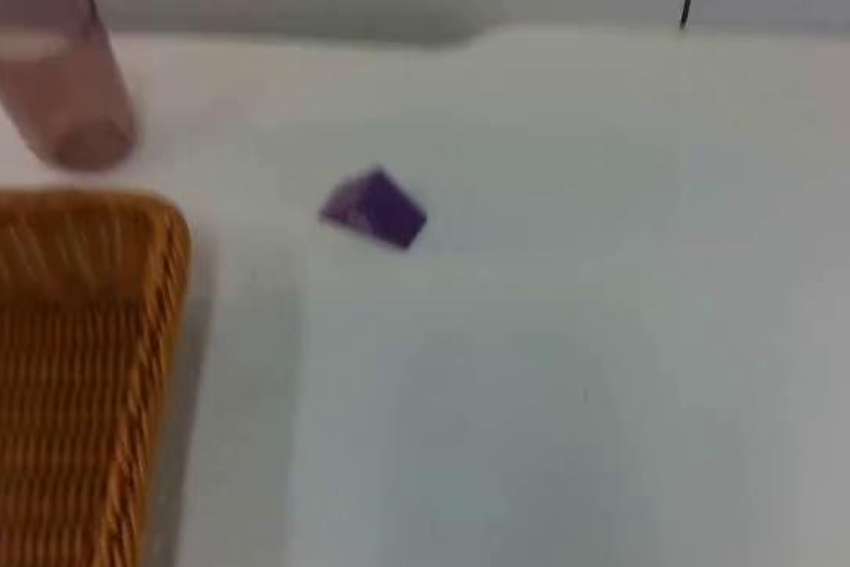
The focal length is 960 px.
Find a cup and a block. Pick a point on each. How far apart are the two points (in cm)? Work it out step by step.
Cup: at (60, 79), depth ≈ 50.8 cm
Block: at (375, 208), depth ≈ 53.4 cm
Gap in the image plane ≈ 17.3 cm
Depth gap = 53.4 - 50.8 = 2.6 cm
Total distance = √(gap in the image plane² + depth gap²) = √(17.3² + 2.6²) = 17.5 cm
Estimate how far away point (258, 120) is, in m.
0.594
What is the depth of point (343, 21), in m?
0.651
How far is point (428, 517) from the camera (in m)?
0.455
